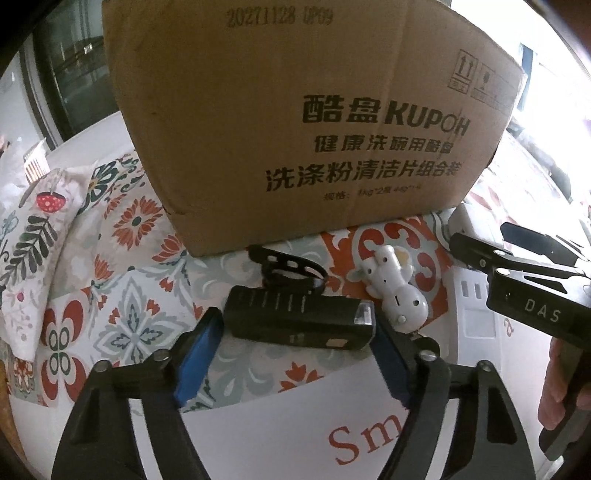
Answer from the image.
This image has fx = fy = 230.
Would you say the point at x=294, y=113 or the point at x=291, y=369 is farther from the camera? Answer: the point at x=291, y=369
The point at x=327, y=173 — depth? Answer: roughly 103 millimetres
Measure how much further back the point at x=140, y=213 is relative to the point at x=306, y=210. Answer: roughly 39 millimetres
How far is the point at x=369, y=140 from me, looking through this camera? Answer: roughly 90 millimetres
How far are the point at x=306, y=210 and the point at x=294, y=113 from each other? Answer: roughly 59 millimetres
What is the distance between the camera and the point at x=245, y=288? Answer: roughly 104 millimetres
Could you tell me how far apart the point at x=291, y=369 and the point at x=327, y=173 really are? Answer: roughly 101 millimetres
